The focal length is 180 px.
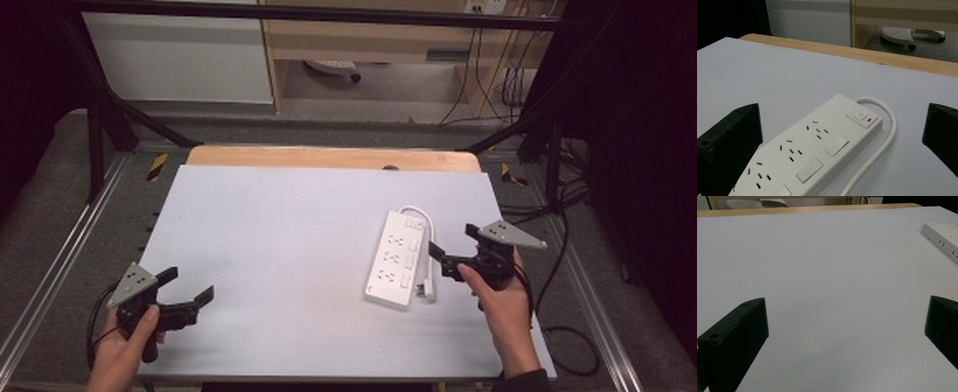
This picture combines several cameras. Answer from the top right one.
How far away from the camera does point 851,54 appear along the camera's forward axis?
1.549ft

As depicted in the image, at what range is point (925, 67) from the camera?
40.0 cm

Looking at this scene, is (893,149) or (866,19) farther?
(866,19)

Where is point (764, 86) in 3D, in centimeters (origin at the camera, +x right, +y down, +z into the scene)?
(-13.2, -2.5, 36.9)

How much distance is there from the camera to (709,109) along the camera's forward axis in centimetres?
32.7

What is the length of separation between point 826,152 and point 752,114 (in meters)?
0.14

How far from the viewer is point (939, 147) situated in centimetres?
8.5

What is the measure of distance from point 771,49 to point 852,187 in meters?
0.44

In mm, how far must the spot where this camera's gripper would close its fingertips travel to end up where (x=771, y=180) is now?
132

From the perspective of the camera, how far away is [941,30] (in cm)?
116.6

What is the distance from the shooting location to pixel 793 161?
205mm

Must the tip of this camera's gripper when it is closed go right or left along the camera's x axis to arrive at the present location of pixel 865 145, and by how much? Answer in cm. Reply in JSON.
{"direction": "right", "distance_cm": 4.3}

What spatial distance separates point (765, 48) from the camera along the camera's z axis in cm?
51.7

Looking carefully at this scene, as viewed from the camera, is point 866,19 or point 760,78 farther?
point 866,19

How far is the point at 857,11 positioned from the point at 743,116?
56.11 inches

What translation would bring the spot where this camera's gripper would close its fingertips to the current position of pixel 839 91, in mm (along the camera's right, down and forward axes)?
(14, -19, 220)

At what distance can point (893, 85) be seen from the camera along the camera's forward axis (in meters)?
0.33

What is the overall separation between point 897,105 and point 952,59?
4.882 feet

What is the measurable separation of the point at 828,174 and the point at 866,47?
5.541 ft

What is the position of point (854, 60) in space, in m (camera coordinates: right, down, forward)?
(0.062, -0.086, 0.413)

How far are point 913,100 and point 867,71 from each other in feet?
0.38

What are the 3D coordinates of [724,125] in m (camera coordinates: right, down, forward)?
(-0.041, 0.011, 0.071)

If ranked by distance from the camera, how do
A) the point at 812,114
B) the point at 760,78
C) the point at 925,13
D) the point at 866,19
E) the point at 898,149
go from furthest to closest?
the point at 866,19 > the point at 925,13 > the point at 760,78 > the point at 812,114 > the point at 898,149

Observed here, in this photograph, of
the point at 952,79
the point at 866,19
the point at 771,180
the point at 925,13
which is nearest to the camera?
the point at 771,180

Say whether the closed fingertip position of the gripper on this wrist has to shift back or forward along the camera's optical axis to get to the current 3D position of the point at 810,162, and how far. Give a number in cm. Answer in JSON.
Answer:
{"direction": "forward", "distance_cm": 8.9}

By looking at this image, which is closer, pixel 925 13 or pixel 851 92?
pixel 851 92

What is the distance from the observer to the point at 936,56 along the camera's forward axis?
1.50 metres
